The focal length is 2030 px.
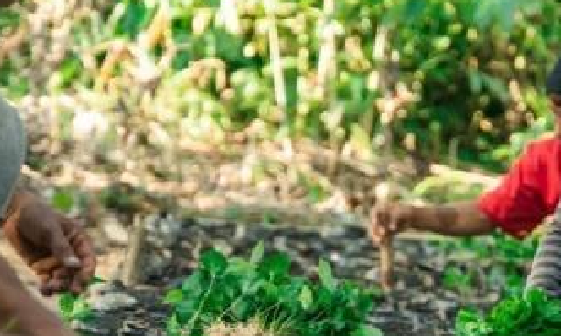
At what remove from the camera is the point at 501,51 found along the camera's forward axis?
10172mm

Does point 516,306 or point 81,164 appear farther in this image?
point 81,164

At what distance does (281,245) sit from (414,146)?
2.81 meters

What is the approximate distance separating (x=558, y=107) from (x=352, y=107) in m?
4.06

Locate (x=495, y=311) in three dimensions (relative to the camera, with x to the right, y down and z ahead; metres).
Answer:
(0.50, 0.34, 4.74)

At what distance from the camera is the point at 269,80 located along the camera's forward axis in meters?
10.2

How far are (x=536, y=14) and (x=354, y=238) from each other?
252cm

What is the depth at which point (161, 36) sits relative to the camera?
33.5 ft

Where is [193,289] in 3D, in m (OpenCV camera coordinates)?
(-0.20, 0.28, 4.75)

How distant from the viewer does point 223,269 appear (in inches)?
187

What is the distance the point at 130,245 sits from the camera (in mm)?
7377

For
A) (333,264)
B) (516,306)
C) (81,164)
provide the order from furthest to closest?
(81,164), (333,264), (516,306)

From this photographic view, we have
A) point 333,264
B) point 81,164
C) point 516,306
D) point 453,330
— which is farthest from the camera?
point 81,164

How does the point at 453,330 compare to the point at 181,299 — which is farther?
the point at 453,330

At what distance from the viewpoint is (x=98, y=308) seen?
5.23 metres

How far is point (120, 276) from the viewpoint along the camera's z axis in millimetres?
6820

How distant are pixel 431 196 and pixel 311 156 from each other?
63cm

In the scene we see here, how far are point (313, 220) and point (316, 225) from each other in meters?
0.07

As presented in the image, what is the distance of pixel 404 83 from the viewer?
10081 mm

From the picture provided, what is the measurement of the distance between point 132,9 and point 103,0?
197 millimetres

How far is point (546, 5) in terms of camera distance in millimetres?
9991

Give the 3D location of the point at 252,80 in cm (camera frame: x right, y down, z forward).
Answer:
(-14, -44, 1013)

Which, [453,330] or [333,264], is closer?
[453,330]
